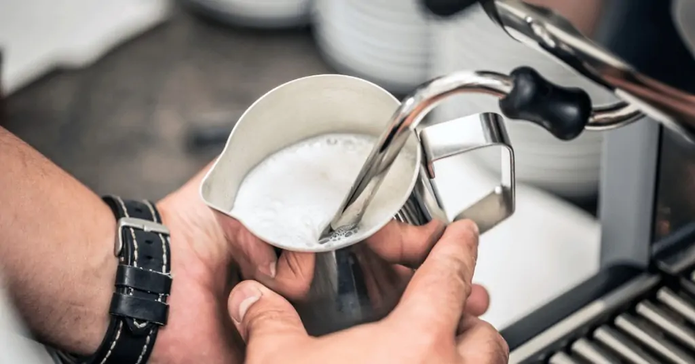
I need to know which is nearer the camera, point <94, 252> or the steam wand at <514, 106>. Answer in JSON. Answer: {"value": "steam wand at <514, 106>"}
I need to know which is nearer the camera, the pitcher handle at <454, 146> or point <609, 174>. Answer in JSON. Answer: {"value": "pitcher handle at <454, 146>"}
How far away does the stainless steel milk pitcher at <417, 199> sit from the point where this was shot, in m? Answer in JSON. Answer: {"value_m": 0.48}
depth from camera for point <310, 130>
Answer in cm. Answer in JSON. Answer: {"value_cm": 53}
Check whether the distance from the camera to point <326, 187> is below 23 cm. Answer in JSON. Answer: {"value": false}
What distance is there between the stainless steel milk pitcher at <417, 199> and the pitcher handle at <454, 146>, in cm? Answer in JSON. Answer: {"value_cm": 3}
